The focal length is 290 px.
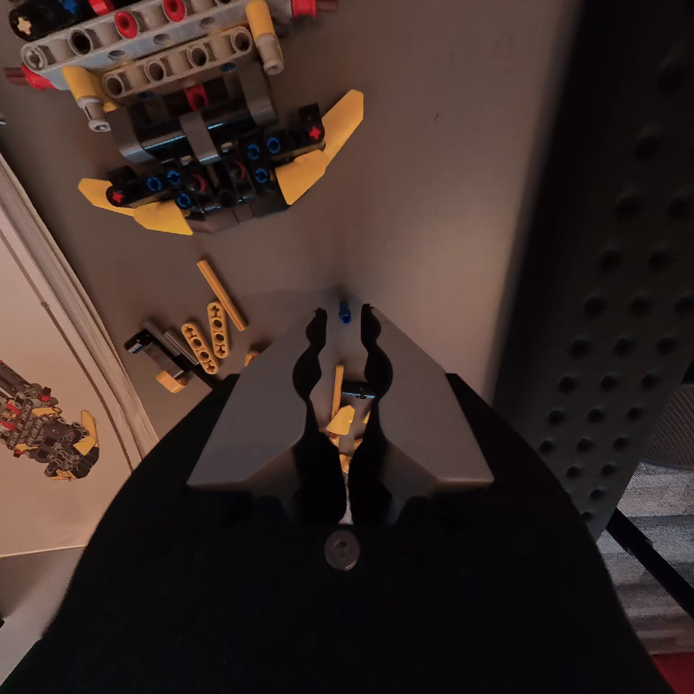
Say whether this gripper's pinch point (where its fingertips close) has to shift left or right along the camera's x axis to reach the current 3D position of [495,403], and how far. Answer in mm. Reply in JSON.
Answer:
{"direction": "right", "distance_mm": 91}

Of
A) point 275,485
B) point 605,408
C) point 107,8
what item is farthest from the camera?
point 605,408

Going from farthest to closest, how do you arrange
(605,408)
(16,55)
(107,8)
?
1. (605,408)
2. (16,55)
3. (107,8)

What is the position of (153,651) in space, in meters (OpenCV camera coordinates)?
(-0.026, 0.041, 0.039)

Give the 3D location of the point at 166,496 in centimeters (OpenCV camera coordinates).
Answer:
(-3.8, 3.1, 6.1)

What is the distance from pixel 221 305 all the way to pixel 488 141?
148 millimetres

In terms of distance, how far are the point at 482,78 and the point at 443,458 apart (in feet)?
0.50

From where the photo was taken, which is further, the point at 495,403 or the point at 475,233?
the point at 495,403

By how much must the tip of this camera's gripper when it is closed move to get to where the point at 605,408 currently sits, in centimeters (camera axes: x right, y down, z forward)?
(14.6, 4.9, 1.1)

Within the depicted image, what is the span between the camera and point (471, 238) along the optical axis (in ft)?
0.48

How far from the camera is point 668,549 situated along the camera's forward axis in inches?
55.36

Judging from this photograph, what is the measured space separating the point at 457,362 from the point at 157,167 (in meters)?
0.18

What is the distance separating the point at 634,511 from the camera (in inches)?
50.76

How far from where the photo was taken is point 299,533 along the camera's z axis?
0.05 meters

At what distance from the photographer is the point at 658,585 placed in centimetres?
152.5

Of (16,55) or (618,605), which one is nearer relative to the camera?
(618,605)

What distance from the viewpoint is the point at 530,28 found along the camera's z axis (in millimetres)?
116

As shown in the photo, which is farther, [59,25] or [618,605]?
[59,25]

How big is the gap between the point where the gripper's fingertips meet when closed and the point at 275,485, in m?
0.10

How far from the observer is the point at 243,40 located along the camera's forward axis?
10.2 centimetres

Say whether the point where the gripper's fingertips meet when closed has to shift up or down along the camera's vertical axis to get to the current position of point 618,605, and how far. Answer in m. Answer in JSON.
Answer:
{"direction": "down", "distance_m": 0.056}

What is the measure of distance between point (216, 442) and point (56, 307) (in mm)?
135

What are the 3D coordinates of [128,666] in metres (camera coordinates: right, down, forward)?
(-0.029, 0.042, 0.038)

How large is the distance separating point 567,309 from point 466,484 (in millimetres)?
120

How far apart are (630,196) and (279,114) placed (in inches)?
5.96

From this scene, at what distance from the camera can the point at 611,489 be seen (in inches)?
7.53

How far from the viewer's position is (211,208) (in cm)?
11.7
